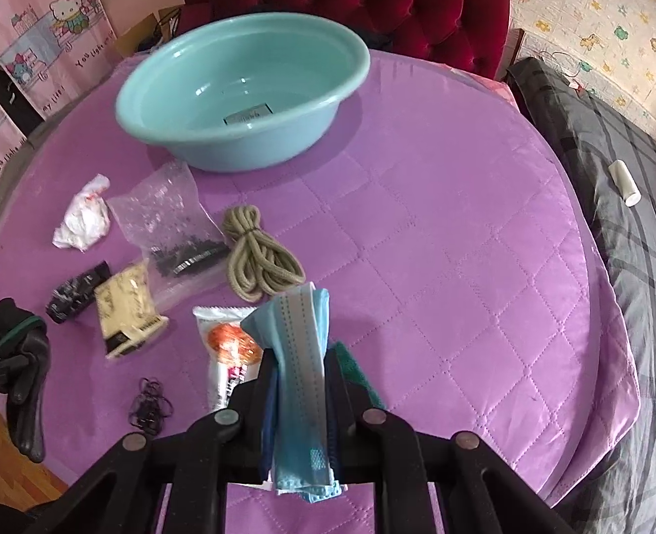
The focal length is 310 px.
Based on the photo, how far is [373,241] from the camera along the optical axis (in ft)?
0.880

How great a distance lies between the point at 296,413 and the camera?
0.100 meters

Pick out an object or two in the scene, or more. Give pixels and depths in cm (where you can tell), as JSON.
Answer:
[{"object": "pale blue mask", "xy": [300, 357], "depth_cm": 10.9}, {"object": "quilted cover", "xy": [454, 233], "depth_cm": 27.0}, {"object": "rope", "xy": [261, 258]}, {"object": "basin", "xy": [236, 84], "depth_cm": 35.6}]

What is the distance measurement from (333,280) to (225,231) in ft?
0.343

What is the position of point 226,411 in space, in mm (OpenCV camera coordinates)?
(-29, 42, 77)

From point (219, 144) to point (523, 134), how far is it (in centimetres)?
38.8

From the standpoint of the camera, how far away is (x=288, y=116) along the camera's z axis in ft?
0.679

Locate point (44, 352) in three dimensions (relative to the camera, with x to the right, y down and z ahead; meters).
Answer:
(-0.224, 0.066, 0.156)

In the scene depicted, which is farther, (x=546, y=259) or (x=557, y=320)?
(x=546, y=259)

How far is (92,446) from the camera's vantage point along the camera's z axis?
0.614 feet

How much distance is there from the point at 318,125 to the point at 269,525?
1.175ft

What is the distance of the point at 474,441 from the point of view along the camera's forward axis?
0.217ft

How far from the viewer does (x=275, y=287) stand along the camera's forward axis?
23.6cm

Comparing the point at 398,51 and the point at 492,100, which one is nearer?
the point at 492,100

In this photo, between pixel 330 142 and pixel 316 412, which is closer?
pixel 316 412

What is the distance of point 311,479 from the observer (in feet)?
0.294

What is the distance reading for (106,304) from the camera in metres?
0.218

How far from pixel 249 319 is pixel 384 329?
0.135 m
